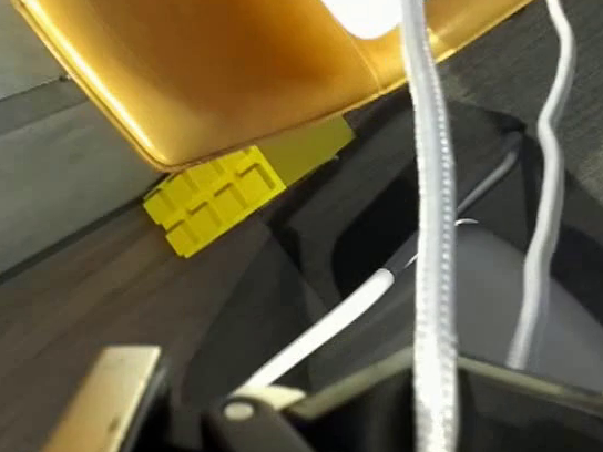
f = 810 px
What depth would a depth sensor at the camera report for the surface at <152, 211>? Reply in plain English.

Looks like 5.2 ft.

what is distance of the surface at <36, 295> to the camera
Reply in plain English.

The surface at <36, 295> sits about 4.5 ft away.

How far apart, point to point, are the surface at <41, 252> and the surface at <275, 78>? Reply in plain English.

Approximately 2.8 ft.

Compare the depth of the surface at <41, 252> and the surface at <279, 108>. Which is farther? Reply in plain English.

The surface at <41, 252> is farther.

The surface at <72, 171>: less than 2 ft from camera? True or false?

False.

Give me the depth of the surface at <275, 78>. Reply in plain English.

Close to 2.3 ft.

